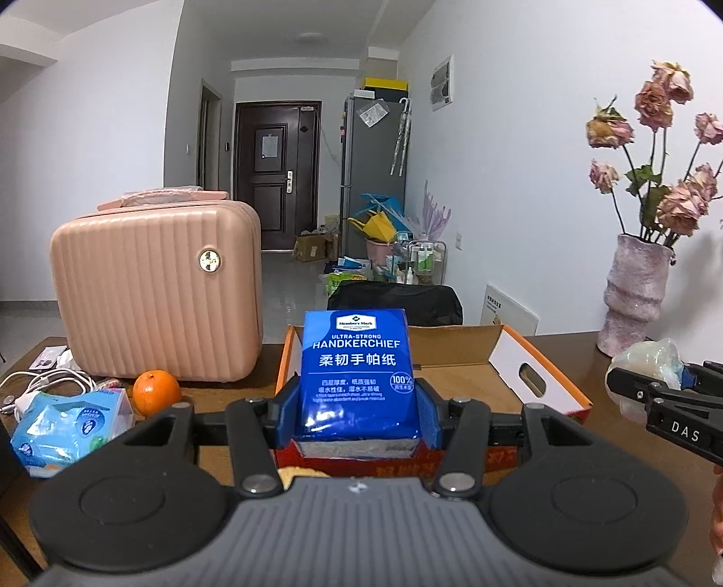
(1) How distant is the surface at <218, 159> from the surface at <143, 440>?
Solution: 13.5 feet
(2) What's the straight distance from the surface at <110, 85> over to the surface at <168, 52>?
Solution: 1.9 feet
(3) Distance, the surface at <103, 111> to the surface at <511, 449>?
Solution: 10.4 feet
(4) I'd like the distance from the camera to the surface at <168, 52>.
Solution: 5.7 feet
